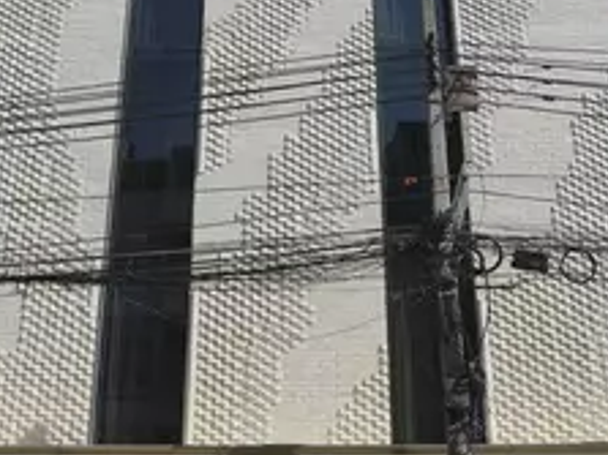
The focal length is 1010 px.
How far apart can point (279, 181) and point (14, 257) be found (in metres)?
3.50

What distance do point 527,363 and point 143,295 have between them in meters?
4.92

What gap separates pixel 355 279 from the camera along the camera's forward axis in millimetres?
12709

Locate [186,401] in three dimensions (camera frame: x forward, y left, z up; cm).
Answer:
(1215, 140, -210)

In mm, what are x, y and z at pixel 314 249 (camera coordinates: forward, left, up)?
(12850, -147, -285)

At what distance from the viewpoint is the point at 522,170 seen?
13267 mm

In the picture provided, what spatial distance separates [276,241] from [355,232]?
3.33 feet

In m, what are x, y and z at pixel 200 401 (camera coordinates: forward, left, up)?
(12.11, 1.23, -2.10)

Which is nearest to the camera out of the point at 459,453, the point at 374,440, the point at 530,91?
the point at 459,453

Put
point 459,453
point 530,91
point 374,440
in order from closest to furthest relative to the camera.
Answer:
1. point 459,453
2. point 374,440
3. point 530,91

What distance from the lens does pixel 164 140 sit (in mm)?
13907

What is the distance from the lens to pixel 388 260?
12.8 meters

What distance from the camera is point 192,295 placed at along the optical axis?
1291 cm

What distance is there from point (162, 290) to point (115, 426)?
1839mm

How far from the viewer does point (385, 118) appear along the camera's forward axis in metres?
13.8

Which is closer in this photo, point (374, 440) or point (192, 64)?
point (374, 440)

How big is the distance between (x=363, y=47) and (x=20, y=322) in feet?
19.4

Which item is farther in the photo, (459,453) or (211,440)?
(211,440)

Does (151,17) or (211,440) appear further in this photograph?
(151,17)

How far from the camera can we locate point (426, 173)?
13447 mm

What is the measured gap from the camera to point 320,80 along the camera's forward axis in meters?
14.0

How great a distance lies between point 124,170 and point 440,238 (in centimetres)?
528

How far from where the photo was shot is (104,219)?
13.2 m
